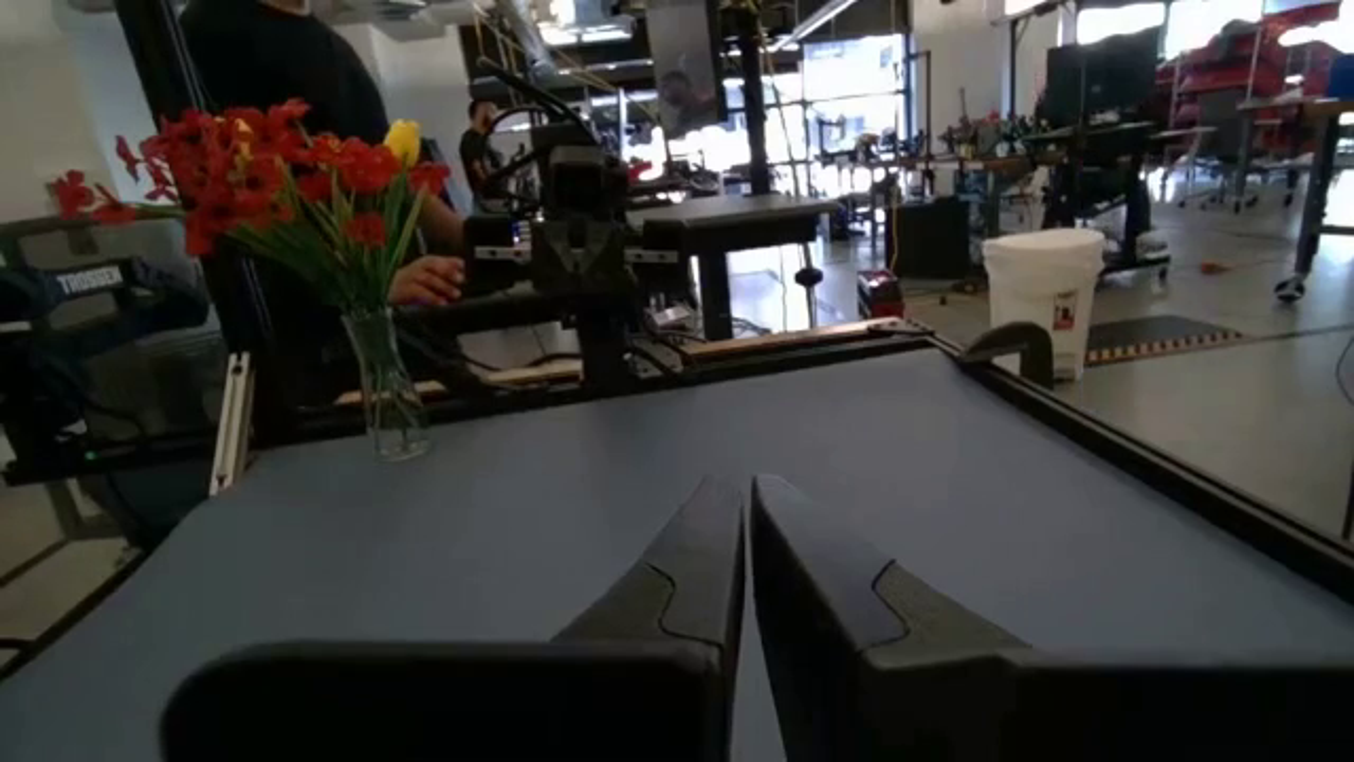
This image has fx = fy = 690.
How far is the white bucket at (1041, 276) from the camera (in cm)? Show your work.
Real span ≈ 39.2 cm
Edges: (989, 304), (1092, 304)
Span in the image = 1092 − 989 = 103 px
Distance = focal length × real span ÷ span in the image = 690 × 39.2 ÷ 103 = 262.6 cm
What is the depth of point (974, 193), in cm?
463.0
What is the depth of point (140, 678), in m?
0.384
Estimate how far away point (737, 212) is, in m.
1.163
